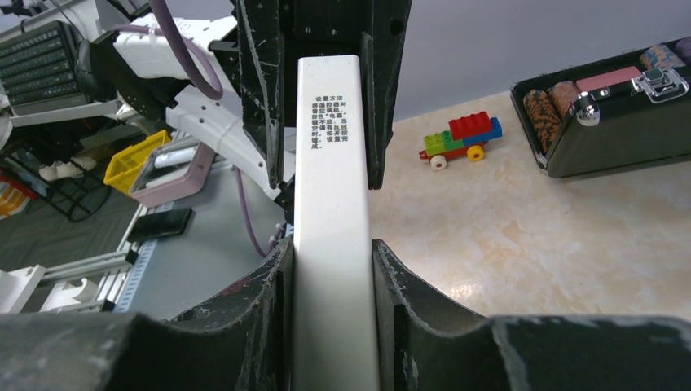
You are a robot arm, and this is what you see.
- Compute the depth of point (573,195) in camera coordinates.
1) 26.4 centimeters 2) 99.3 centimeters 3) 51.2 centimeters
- 3)
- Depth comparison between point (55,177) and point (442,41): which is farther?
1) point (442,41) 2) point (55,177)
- 2)
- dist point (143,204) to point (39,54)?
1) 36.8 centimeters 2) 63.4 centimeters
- 1)
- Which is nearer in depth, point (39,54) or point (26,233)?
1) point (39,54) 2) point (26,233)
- 1)
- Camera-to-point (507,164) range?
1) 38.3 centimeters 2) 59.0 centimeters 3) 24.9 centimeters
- 2)
